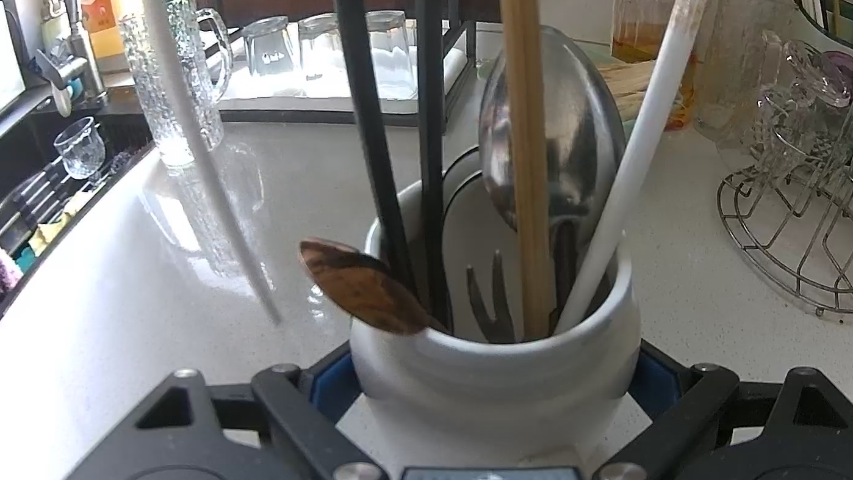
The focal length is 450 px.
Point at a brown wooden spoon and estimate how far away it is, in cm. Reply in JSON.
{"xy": [363, 286], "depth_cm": 8.0}
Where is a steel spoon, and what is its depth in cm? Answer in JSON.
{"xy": [570, 134], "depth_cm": 9.3}
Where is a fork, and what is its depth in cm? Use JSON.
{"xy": [495, 327], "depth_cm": 10.1}
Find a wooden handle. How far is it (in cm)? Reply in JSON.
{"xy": [521, 103], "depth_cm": 7.5}
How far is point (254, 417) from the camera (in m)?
0.07
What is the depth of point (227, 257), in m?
0.27
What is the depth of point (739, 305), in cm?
25.2
